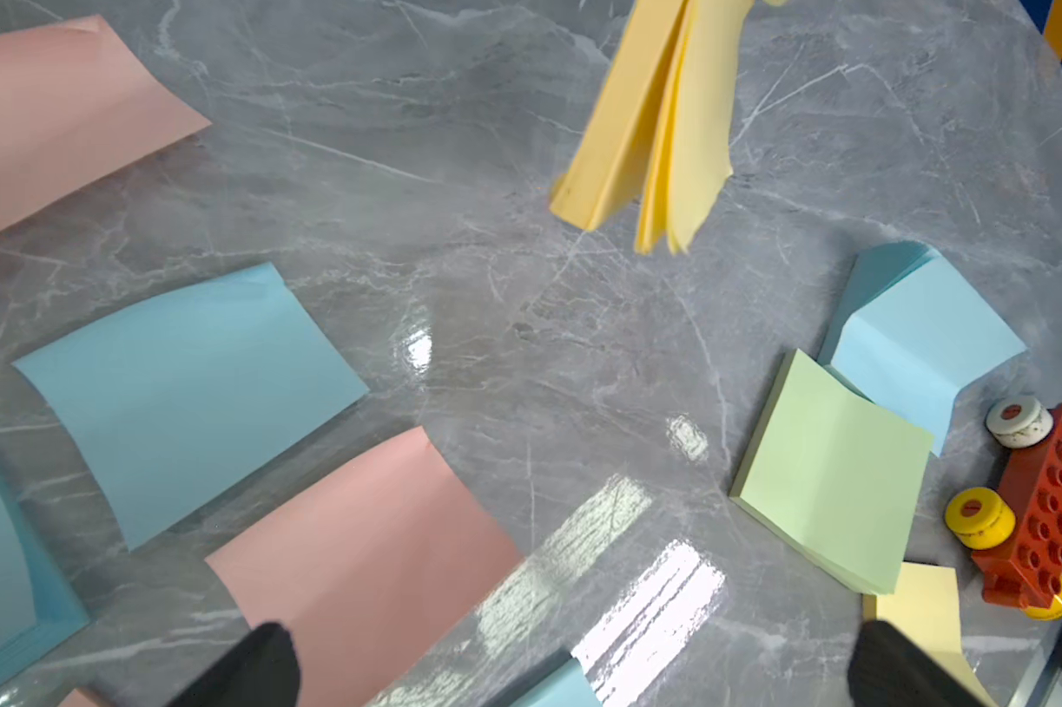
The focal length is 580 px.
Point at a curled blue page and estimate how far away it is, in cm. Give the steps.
Position in the image: (194, 390)
Edge pixels: (144, 300), (251, 472)
Apparent span = √((251 − 144)² + (472 − 300)²) = 203 px
Physical span ≈ 6.2 cm
Depth = focal length × physical span ÷ apparent span = 580 × 6.2 ÷ 203 = 17.7 cm
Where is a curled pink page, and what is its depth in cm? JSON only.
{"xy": [367, 570], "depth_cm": 19.3}
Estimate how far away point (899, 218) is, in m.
0.345
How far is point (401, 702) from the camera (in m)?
0.198
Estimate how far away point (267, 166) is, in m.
0.223
